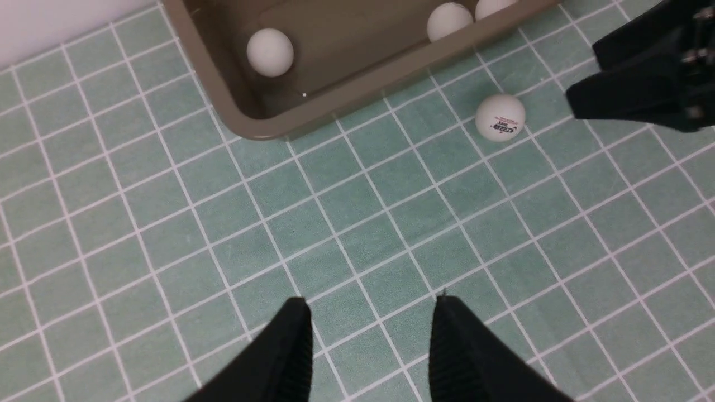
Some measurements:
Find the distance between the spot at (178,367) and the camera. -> Approximately 38.2cm.
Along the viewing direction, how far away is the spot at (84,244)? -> I'd say 41.0cm.
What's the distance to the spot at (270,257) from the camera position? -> Depth: 40.7cm.
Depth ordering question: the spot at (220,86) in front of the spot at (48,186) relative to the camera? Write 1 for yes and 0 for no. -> 1
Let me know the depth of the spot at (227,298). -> 39.7cm from the camera.
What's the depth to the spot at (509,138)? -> I'd say 41.6cm.
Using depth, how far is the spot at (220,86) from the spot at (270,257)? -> Estimated: 14.0cm.
